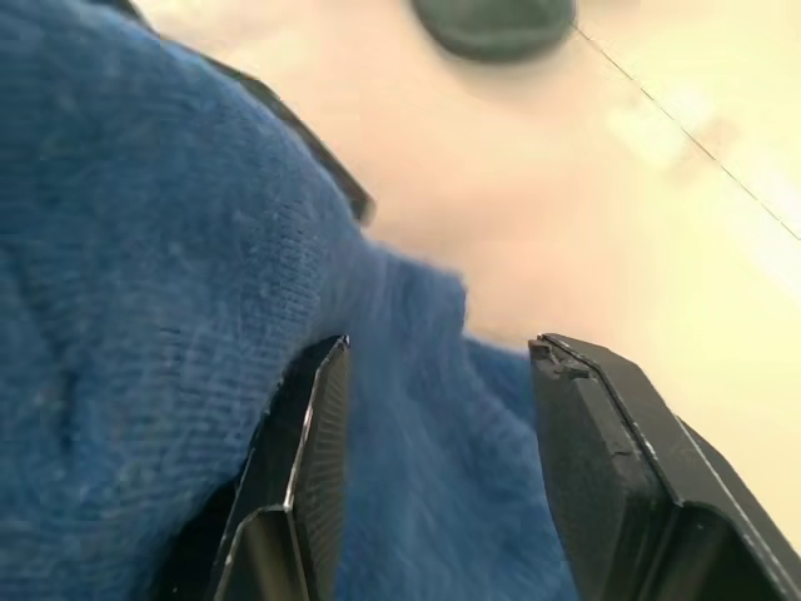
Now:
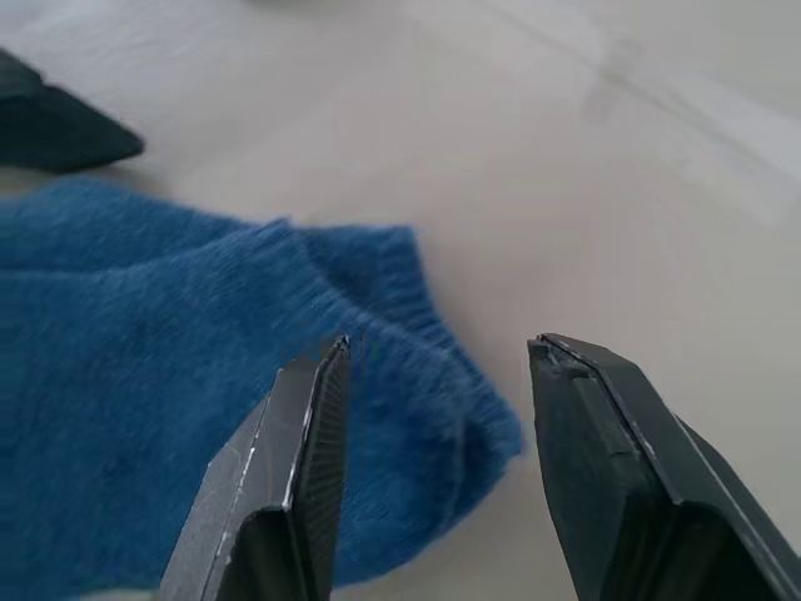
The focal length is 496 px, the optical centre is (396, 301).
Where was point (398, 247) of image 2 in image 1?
hidden
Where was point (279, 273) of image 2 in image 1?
[514, 405]
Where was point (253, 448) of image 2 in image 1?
on the gripper
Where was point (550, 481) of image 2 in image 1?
on the gripper
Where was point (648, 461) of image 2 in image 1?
on the gripper
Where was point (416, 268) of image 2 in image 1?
hidden
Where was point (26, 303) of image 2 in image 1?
hidden
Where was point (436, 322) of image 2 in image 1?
hidden
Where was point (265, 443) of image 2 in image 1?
on the gripper
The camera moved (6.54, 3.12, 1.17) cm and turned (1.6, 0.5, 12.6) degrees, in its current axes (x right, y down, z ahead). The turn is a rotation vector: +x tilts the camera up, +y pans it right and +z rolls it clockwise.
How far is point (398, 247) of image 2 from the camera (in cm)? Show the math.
In image 1: hidden, so can't triangulate
Depth by eye ~ 13.3 cm
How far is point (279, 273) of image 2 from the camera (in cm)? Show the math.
In image 1: (514, 405)
Lens distortion: small
Corrected for the turn = (514, 405) rotated by (-1.6, -0.5, -12.6) degrees = (532, 391)
Shift in x = 532 - 279 = 253 px
Pixels from centre = 532 - 396 = 136 px
Depth = (focal length * move right - pixels from centre * move ahead) / shift = (496 * 6.54 - 136 * 1.17) / 253 = (3243.84 - 159.12) / 253 = 3084.72 / 253 = 12.2 cm
